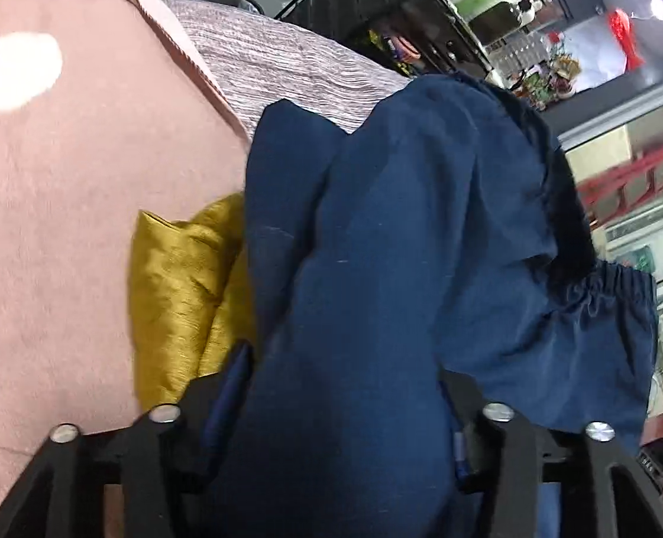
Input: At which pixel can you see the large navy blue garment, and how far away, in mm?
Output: 391,266, 94 millimetres
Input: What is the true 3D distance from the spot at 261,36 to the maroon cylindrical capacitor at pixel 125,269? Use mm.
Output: The camera can't see the maroon cylindrical capacitor from here.
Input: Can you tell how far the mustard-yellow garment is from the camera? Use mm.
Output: 143 millimetres.
